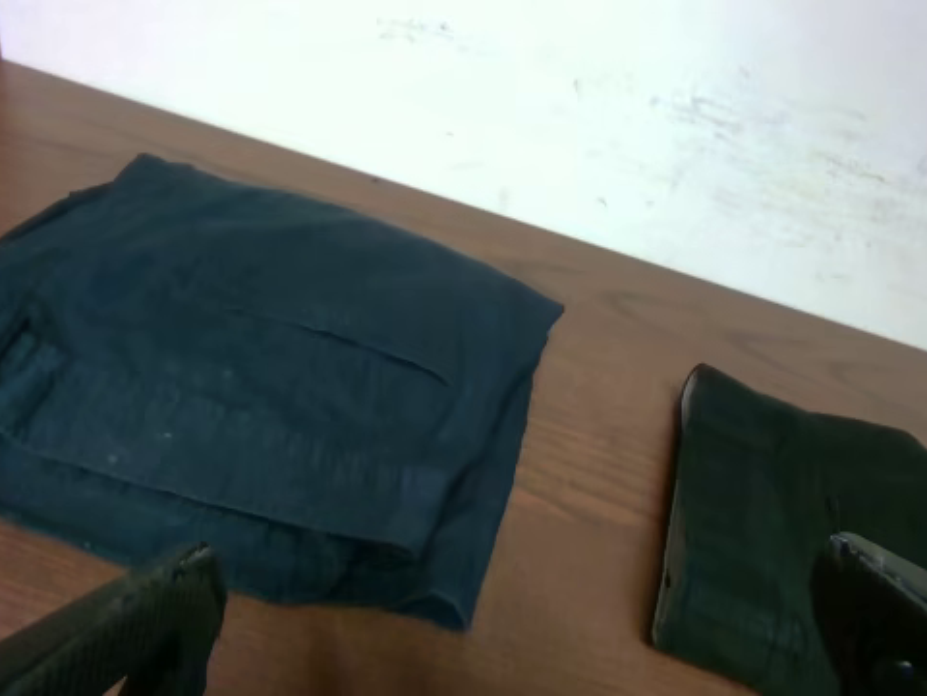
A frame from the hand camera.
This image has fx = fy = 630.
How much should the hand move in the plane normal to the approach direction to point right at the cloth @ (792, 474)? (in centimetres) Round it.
right 16, down 15

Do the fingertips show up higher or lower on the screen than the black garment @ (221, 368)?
lower

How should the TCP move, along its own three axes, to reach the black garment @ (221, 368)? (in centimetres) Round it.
left 13, down 5, forward 17

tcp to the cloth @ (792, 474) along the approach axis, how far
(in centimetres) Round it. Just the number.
22

